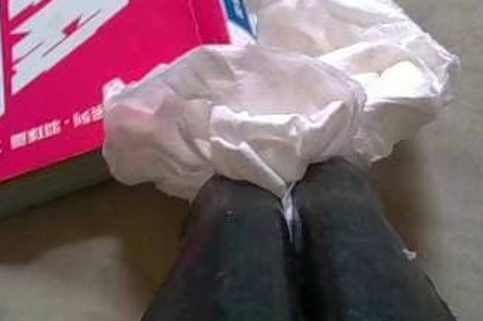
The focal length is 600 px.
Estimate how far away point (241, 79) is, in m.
0.104
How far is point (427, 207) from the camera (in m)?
0.111
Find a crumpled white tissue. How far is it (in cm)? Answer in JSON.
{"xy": [272, 97], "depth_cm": 10.2}
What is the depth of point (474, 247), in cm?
10.9
